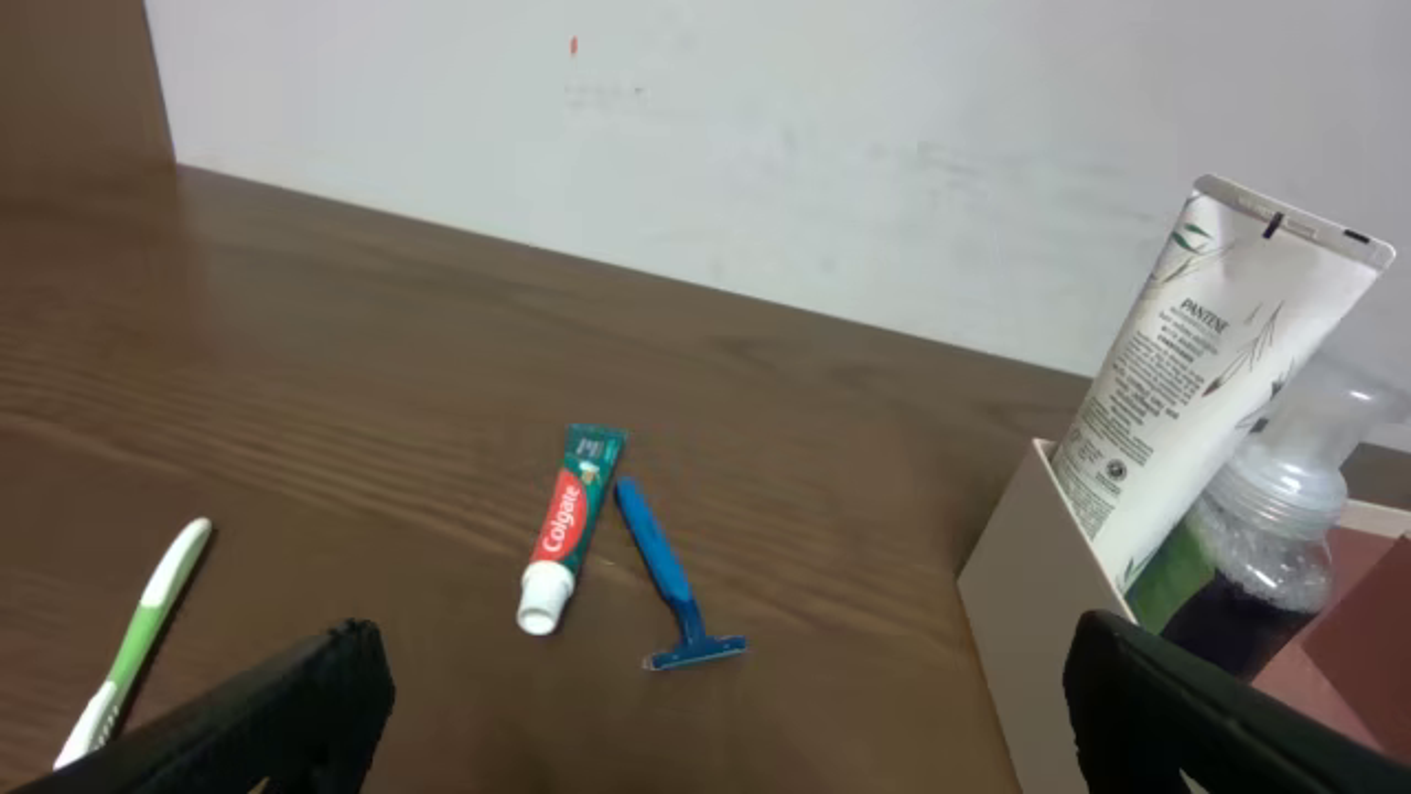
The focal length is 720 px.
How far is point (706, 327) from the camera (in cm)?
55.6
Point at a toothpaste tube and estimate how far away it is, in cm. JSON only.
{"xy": [596, 442], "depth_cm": 38.8}
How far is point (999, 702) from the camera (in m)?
0.297
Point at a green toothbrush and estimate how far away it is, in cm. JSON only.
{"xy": [179, 561], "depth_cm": 27.9}
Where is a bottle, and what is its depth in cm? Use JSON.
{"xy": [1231, 587], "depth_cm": 25.5}
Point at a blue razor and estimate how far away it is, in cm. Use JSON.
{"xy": [702, 647], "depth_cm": 29.3}
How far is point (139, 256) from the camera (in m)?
0.486
